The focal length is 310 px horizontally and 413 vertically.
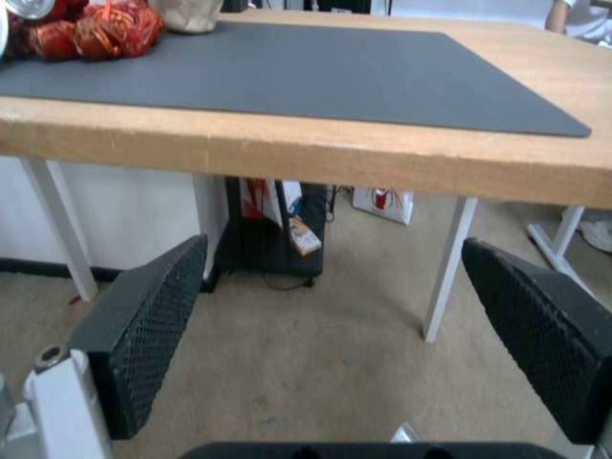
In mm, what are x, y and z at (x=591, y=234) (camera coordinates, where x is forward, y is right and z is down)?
(1443, 1332, 10)

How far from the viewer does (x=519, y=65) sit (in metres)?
0.345

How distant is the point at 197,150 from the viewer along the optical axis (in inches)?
7.73

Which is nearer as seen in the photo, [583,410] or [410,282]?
[583,410]

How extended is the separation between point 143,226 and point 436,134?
42.04 inches

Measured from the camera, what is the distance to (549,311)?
8.0 centimetres

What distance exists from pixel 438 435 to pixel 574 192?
0.812 metres

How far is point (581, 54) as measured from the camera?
40.2 centimetres

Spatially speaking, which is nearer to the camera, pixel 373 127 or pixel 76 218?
pixel 373 127

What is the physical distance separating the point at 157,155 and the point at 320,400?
0.805 metres

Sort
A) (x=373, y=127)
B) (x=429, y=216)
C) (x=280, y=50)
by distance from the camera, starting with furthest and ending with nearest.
(x=429, y=216) → (x=280, y=50) → (x=373, y=127)

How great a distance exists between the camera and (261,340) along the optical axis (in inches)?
40.00

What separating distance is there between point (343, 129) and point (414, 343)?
0.954 meters

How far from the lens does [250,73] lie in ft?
0.997

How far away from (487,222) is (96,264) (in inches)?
68.82

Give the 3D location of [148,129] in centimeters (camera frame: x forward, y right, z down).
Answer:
(19.7, -10.1, -4.9)

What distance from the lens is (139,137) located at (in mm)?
197

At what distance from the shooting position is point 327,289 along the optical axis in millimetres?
1191

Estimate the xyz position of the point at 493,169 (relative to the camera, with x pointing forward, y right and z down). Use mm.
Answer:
(177, 107, -27)

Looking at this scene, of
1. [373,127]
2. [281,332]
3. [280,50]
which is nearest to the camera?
[373,127]

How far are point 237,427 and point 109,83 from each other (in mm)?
743

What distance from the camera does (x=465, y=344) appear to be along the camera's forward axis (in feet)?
3.394

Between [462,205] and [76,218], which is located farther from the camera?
[76,218]
